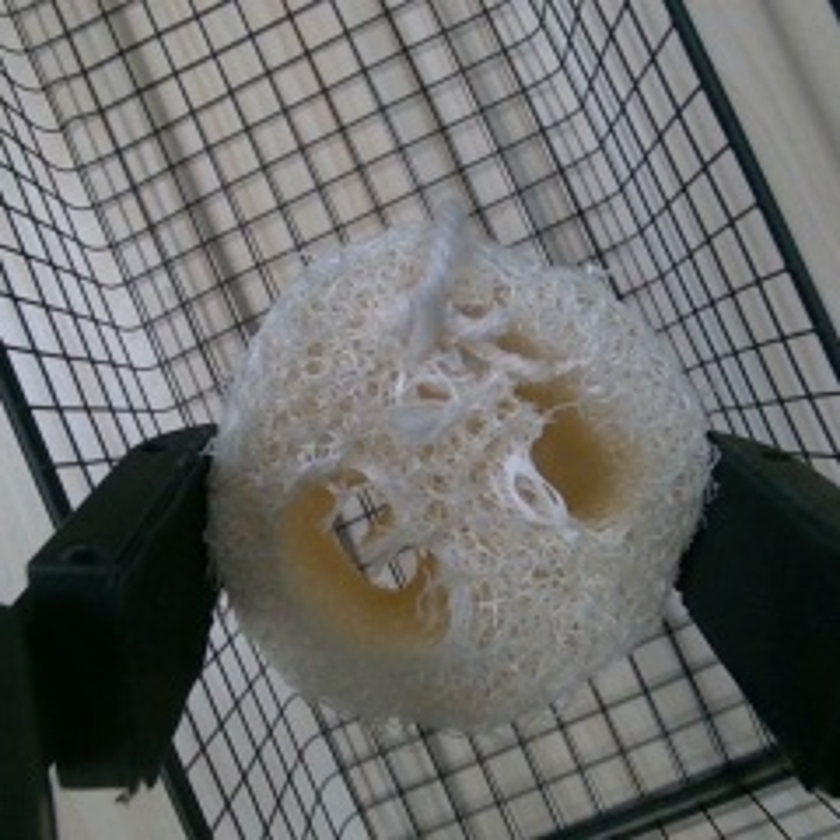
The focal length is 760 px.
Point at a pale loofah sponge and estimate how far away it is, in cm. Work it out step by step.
Location: (463, 400)
Edges: (356, 710), (545, 270)
Size in pixels = √((545 − 356)² + (710 − 270)²) = 479 px
Physical size ≈ 5.1 cm
Depth = focal length × physical size / size in pixels = 760 × 5.1 / 479 = 8.1 cm
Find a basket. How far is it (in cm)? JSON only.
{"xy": [152, 148], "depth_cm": 22.7}
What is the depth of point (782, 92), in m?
0.209
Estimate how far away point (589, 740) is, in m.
0.216
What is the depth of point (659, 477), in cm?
7.8
